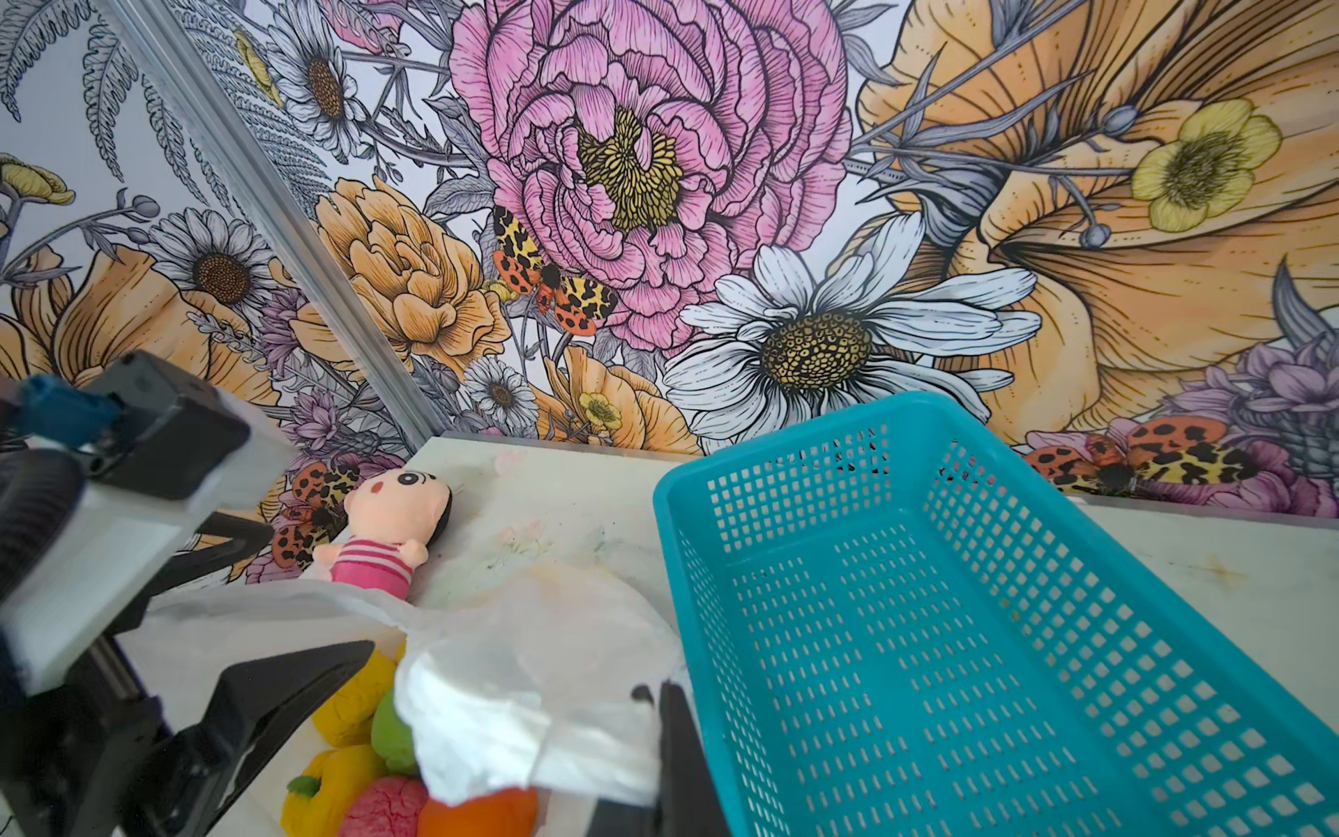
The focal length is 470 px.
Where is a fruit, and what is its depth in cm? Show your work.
Pixel: (379, 807)
Endpoints: (351, 806), (422, 806)
Size in pixels = 422 - 351 = 71 px
Actual size ≈ 5.5 cm
Depth = focal length * actual size / size in pixels = 470 * 5.5 / 71 = 36.4 cm
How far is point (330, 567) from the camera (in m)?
0.492
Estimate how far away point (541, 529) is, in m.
0.537
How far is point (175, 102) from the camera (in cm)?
50.3
